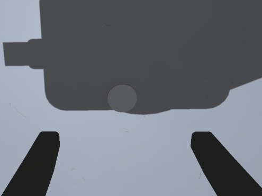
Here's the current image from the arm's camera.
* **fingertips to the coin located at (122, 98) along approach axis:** 11.2 centimeters
